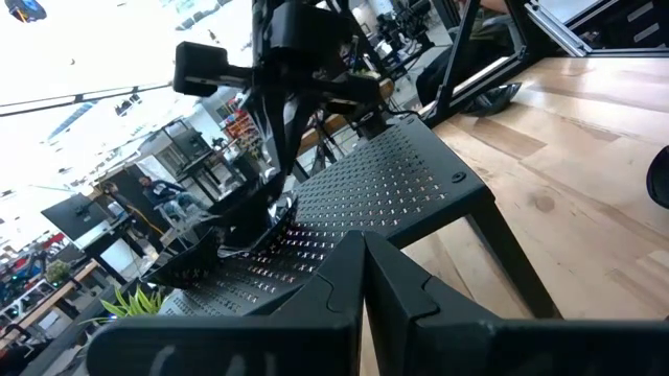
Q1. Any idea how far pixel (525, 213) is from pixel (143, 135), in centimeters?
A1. The distance is about 476.9 centimeters.

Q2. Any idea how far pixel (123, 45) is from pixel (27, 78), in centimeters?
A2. The distance is about 99.7 centimeters.

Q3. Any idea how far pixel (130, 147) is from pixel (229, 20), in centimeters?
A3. The distance is about 200.1 centimeters.

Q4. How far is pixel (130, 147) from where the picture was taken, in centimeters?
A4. I'd say 419.2 centimeters.

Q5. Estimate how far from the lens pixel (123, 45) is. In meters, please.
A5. Its depth is about 3.911 meters.

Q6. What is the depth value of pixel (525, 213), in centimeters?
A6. That's 35.7 centimeters.

